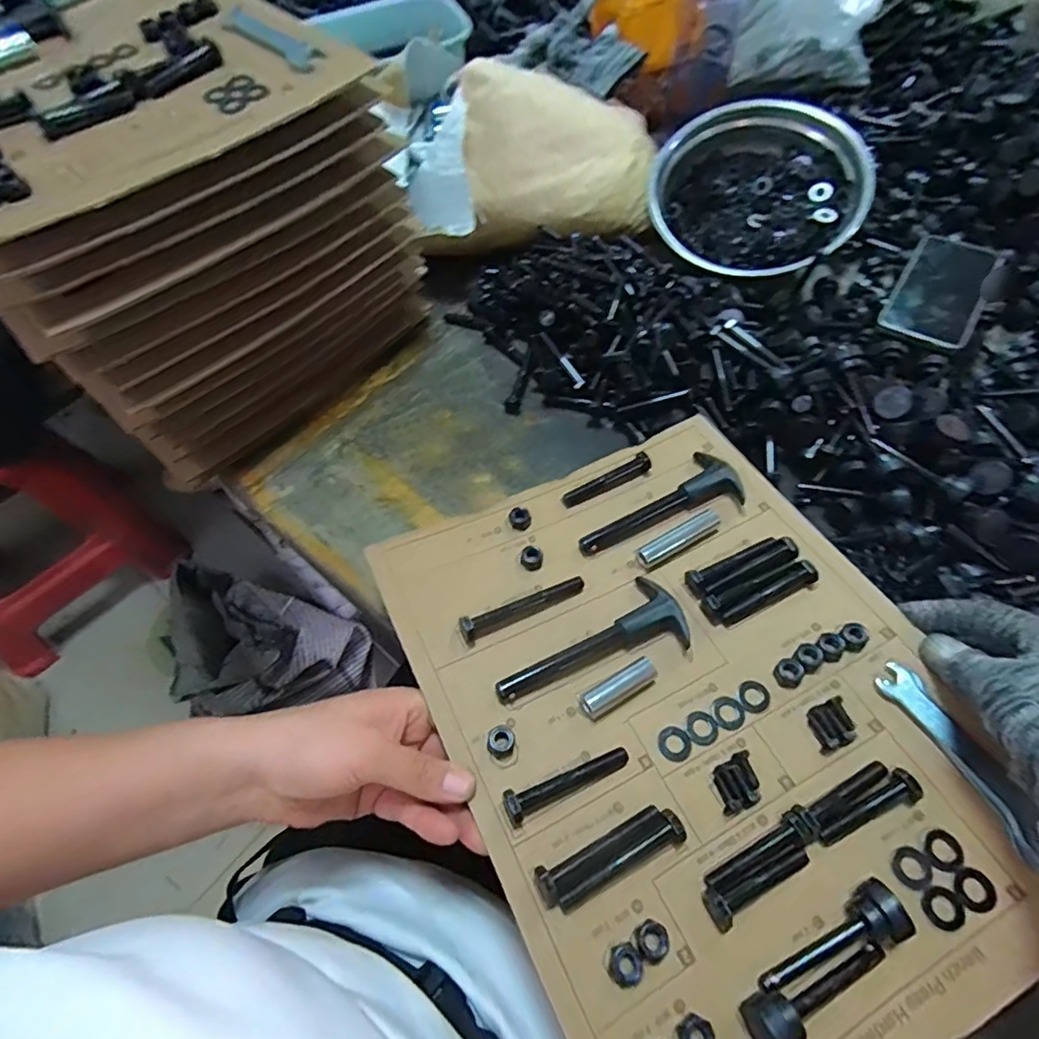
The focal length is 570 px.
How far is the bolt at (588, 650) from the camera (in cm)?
36.5
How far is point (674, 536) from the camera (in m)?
0.41
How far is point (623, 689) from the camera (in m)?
0.35
